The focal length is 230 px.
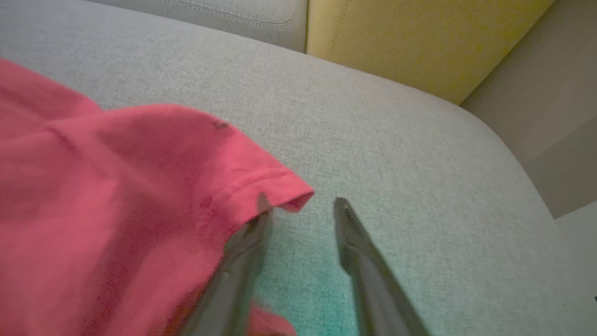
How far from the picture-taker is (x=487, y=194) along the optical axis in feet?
0.671

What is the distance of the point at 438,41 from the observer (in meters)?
0.356

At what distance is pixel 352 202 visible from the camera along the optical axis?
155mm

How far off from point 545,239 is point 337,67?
10.82 inches

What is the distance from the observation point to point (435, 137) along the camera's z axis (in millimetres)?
240

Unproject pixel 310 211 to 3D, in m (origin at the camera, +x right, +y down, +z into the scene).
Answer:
(0.008, 0.027, 0.142)

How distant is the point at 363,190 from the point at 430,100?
8.88 inches

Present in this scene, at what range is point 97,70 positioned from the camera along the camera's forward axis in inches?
6.68

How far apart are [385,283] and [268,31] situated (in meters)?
0.450

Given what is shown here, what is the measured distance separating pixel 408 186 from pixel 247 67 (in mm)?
179

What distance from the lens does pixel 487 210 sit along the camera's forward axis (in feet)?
0.625

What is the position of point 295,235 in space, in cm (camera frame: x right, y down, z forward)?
(-0.1, 3.9, 13.0)

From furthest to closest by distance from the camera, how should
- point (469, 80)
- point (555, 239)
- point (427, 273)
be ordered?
1. point (469, 80)
2. point (555, 239)
3. point (427, 273)

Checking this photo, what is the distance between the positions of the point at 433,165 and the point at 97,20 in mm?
339

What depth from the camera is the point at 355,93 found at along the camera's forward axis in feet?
0.826

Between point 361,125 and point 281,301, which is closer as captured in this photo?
point 281,301

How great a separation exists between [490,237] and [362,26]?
1.071ft

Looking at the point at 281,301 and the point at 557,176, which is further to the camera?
the point at 557,176

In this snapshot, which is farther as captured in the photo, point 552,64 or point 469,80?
point 469,80

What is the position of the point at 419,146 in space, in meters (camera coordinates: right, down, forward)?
(0.114, -0.020, 0.219)

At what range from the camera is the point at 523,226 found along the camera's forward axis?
0.193 meters

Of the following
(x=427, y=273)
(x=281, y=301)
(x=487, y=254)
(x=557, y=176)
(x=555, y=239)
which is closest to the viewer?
(x=281, y=301)

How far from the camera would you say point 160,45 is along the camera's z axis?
0.699ft
